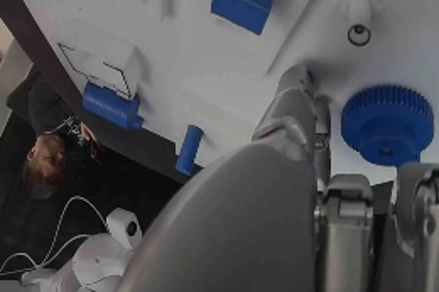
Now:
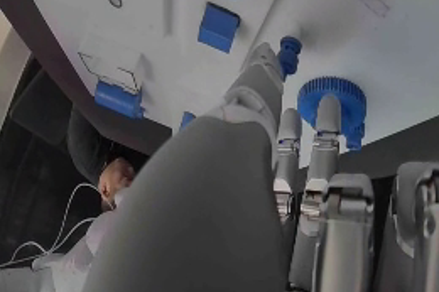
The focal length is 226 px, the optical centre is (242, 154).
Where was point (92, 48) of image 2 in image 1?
[73, 37]
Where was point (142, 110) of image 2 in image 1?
[140, 120]
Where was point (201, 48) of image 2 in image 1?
[217, 29]
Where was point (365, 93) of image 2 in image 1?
[433, 109]
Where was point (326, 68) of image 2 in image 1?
[391, 73]
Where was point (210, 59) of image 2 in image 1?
[228, 52]
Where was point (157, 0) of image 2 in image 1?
out of view
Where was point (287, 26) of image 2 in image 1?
[351, 1]
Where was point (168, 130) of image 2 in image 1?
[170, 145]
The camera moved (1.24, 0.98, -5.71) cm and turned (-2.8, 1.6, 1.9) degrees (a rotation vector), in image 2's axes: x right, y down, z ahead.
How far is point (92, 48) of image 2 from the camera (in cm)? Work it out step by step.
In image 1: (73, 37)
Lens distortion: too large to triangulate
Estimated depth: about 19.0 cm
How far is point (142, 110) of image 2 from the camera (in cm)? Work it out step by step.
In image 1: (140, 120)
Lens distortion: too large to triangulate
Estimated depth: about 33.2 cm
